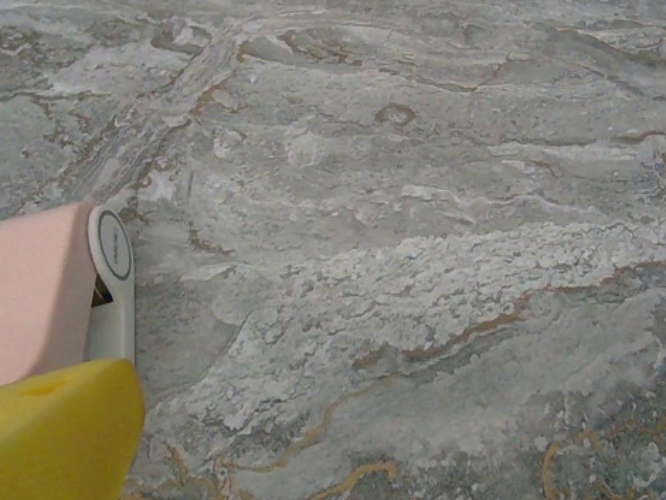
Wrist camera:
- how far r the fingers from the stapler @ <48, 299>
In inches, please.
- 3.5 inches
